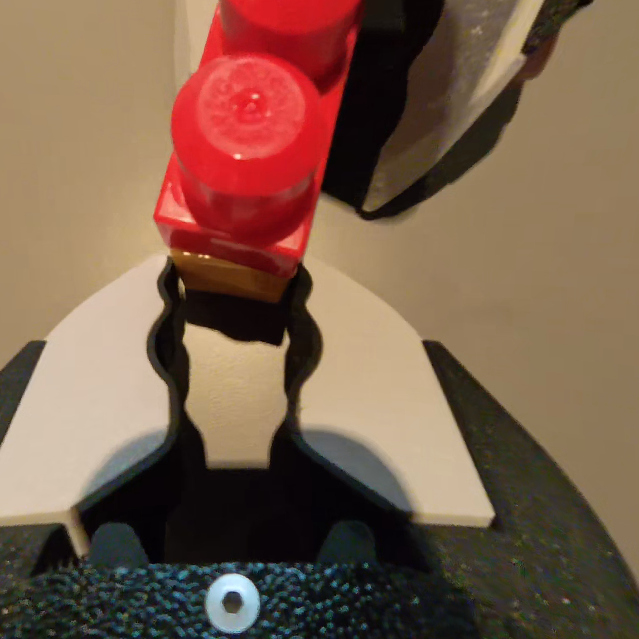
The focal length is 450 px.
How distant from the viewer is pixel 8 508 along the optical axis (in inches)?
2.24

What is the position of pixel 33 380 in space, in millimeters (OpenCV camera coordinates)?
(-53, 11, 75)

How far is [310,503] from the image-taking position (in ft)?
0.255

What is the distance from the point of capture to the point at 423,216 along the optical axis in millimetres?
159

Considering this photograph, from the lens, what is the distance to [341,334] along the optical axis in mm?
100

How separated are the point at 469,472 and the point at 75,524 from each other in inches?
2.31

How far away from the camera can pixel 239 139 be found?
6.8cm

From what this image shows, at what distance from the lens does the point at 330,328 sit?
0.101m

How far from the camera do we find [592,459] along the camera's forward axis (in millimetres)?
157

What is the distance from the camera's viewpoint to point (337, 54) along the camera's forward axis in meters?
0.088

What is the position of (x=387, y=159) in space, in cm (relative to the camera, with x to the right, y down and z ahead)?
(1.8, -4.6, 13.3)

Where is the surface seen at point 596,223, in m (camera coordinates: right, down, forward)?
(0.090, -0.033, 0.171)

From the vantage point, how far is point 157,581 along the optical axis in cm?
5.0
